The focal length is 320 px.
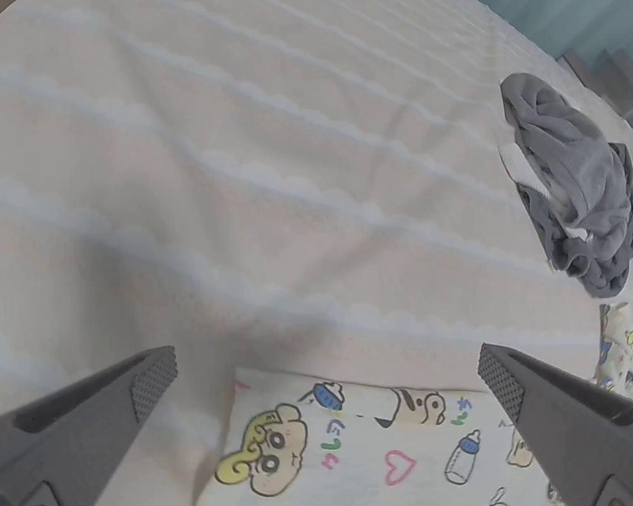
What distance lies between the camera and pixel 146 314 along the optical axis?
156mm

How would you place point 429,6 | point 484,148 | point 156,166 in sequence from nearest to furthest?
point 156,166 < point 484,148 < point 429,6

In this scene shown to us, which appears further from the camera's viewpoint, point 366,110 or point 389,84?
point 389,84

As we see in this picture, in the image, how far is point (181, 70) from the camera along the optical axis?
21.4 centimetres

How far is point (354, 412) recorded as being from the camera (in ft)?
0.601

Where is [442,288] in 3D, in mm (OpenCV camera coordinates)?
(97, 30, 243)

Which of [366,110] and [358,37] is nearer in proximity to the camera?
[366,110]

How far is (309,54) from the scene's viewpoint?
282 millimetres

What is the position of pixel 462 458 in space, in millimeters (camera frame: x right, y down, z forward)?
(97, 145, 197)

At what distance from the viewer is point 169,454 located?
5.46 inches

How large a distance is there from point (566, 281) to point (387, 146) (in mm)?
278

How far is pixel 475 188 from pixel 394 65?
0.176 meters

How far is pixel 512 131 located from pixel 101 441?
525 millimetres

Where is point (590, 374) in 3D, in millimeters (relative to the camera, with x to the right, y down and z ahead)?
(302, 151, 291)

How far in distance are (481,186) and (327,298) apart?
0.751 feet

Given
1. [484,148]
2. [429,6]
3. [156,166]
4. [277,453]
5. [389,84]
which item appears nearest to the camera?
[277,453]

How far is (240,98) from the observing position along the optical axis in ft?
0.749

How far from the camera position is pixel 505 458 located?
210mm

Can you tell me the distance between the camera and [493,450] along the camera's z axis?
0.209 m

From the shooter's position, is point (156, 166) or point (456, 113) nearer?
point (156, 166)

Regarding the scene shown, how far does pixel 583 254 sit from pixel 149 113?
44.5cm

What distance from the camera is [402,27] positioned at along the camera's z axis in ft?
1.309

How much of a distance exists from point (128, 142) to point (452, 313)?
0.256m
